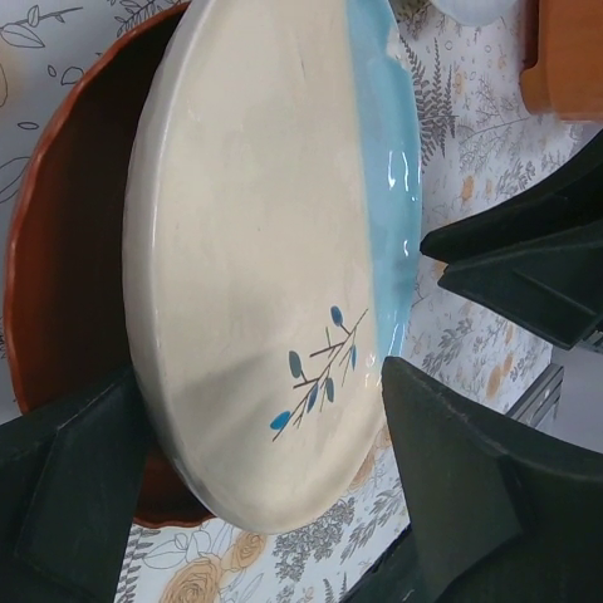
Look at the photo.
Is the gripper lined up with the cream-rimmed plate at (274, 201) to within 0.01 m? no
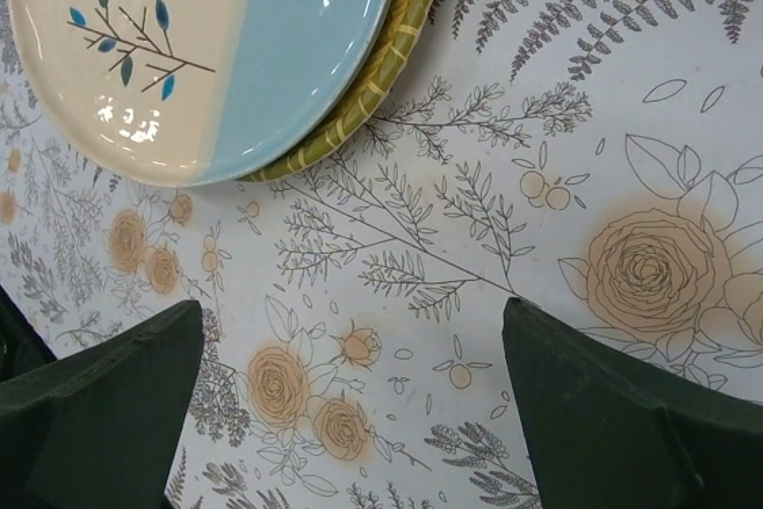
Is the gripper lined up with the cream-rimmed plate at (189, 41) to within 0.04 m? no
